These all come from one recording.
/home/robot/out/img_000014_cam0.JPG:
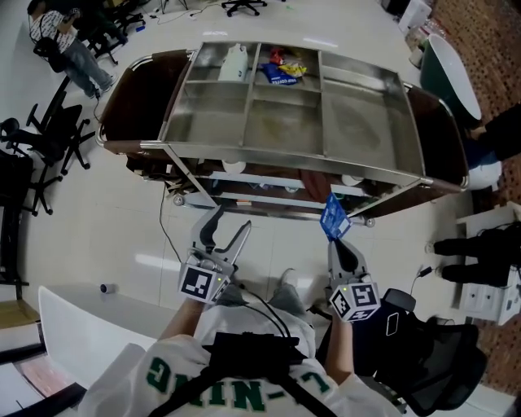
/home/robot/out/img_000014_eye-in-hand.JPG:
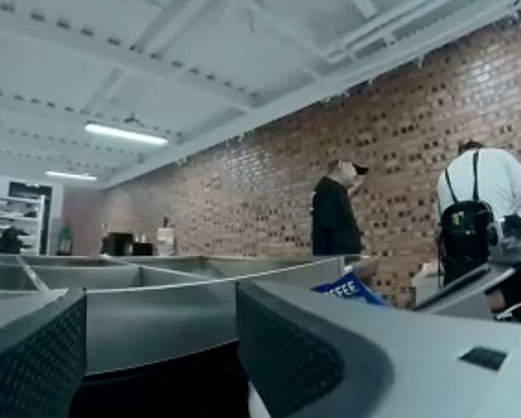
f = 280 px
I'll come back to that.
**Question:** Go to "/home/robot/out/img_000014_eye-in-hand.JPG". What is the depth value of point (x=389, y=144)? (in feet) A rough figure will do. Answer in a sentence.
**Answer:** The depth of point (x=389, y=144) is 8 feet.

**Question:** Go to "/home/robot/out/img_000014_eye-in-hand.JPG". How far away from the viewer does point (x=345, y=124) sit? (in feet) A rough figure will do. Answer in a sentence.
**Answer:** The distance from the camera to point (x=345, y=124) comes out to 9 feet.

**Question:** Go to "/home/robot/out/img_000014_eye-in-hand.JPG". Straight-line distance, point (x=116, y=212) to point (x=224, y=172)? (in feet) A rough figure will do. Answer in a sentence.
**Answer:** From point (x=116, y=212) to point (x=224, y=172) it is 11 feet.

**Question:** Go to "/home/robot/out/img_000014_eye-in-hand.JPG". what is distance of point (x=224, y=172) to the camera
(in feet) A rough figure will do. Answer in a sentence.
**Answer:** The range from the camera to point (x=224, y=172) is 13 feet.

